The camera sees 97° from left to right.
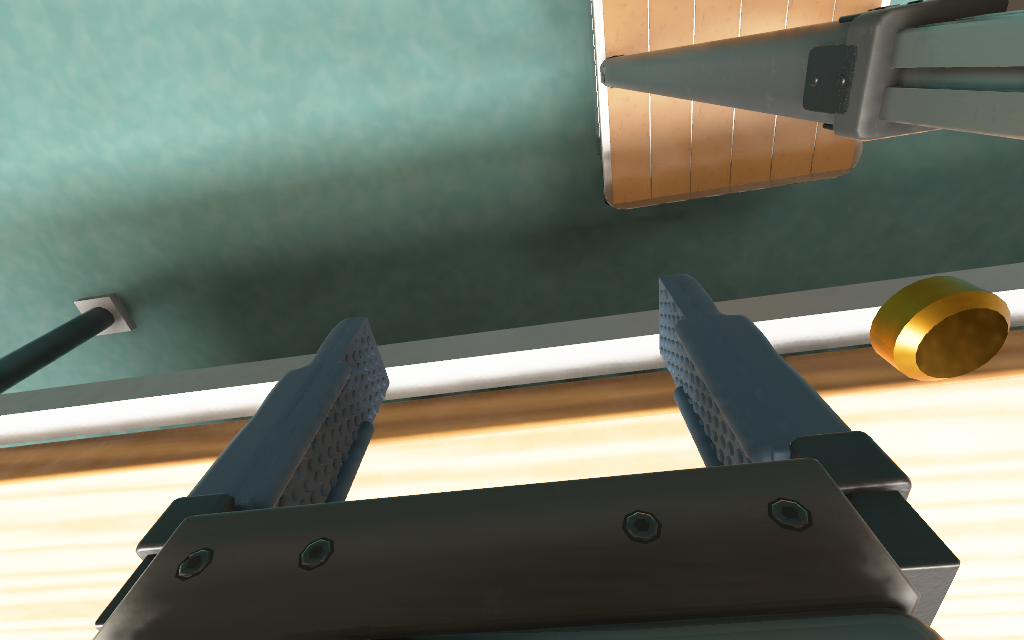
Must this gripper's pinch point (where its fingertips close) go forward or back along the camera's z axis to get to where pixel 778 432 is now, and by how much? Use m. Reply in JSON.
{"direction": "back", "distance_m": 0.073}

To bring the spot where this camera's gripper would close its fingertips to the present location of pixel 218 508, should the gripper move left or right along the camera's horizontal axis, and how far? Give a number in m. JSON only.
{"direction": "left", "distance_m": 0.055}

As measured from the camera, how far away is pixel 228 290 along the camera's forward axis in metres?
1.378

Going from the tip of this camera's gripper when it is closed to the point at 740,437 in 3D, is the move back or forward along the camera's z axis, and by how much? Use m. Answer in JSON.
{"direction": "back", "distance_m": 0.070}

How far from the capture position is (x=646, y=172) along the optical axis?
3.451 ft

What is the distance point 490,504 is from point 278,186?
4.510 feet

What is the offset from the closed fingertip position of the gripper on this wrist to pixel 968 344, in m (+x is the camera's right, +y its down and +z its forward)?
(0.220, 0.007, 0.066)

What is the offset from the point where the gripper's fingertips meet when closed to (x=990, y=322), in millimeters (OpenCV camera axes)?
(224, -3, 60)

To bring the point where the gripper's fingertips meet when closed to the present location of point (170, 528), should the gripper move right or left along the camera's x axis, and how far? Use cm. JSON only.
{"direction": "left", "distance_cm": 6.1}

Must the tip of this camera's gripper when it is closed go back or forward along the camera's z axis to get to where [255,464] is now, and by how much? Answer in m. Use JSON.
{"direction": "back", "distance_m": 0.059}

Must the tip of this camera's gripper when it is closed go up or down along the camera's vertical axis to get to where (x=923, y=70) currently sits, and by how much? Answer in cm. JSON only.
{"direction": "up", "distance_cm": 11.3}

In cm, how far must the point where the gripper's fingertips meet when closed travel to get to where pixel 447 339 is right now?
47.1

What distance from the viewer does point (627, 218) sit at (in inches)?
49.05

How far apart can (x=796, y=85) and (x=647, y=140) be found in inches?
31.62

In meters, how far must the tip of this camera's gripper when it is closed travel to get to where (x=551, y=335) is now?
0.431

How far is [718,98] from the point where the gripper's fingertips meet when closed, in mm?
352

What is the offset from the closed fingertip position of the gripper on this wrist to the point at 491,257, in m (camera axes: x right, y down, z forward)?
(-0.060, -0.184, 1.155)

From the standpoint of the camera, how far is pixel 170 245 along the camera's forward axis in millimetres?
1313

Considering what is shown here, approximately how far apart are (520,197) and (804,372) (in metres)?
0.865

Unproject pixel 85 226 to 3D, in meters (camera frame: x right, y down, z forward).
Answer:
(-1.212, -0.266, 1.291)
